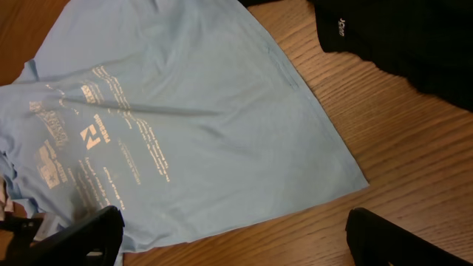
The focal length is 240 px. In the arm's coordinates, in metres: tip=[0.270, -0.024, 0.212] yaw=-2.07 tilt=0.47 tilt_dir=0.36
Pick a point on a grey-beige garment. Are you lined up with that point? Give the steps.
Grey-beige garment: at (165, 122)
Where the gripper would land: (298, 138)
Gap right in the image ≈ -0.205 m
Gap up in the image ≈ 0.012 m
Image right, in the arm's axes = (cos(yaw), sin(yaw)) = (cos(-2.07), sin(-2.07)) = (-0.479, -0.878)
Image up, in the arm's axes = (-sin(yaw), cos(yaw)) = (0.878, -0.479)
Move = gap right × image right + gap up × image up = -0.205 × (-0.479, -0.878) + 0.012 × (0.878, -0.479) = (0.109, 0.174) m
New position = tip + move = (0.270, -0.024) + (0.109, 0.174) = (0.379, 0.150) m
Distance to move = √(0.109² + 0.174²) = 0.205 m
Lined up (within 0.02 m)? 0.205 ≥ 0.02, so no
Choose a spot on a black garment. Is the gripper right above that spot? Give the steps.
Black garment: at (406, 34)
Where the gripper would land: (298, 138)
Gap right in the image ≈ 0.098 m
Gap up in the image ≈ 0.109 m
Image right, in the arm's axes = (cos(yaw), sin(yaw)) = (cos(-2.07), sin(-2.07)) = (-0.479, -0.878)
Image up, in the arm's axes = (-sin(yaw), cos(yaw)) = (0.878, -0.479)
Move = gap right × image right + gap up × image up = 0.098 × (-0.479, -0.878) + 0.109 × (0.878, -0.479) = (0.049, -0.138) m
New position = tip + move = (0.270, -0.024) + (0.049, -0.138) = (0.319, -0.162) m
Distance to move = √(0.049² + (-0.138)²) = 0.146 m
Lined up (within 0.02 m)? 0.146 ≥ 0.02, so no
